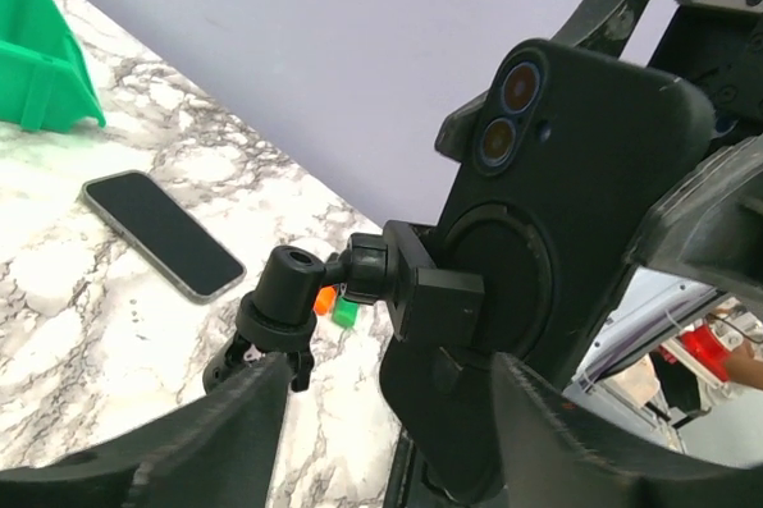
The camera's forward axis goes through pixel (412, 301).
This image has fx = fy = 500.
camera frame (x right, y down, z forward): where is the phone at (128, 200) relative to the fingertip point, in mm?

-259, -114, 315

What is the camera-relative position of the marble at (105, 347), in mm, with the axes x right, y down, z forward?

-232, 34, 376

